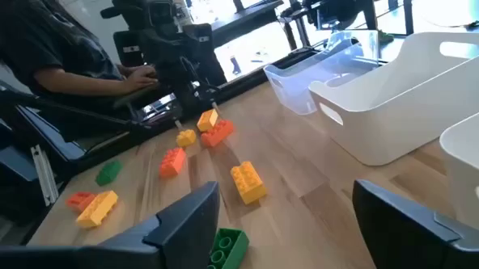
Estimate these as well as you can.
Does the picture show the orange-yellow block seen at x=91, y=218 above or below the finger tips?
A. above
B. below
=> B
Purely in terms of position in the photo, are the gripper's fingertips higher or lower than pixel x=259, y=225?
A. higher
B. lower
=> A
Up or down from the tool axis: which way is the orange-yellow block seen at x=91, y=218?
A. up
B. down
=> B
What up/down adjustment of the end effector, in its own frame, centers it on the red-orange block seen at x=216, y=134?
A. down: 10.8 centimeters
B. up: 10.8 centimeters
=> A
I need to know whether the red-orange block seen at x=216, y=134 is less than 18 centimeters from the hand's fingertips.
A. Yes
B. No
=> B
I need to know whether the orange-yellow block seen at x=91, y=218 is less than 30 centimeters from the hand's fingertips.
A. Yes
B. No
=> B
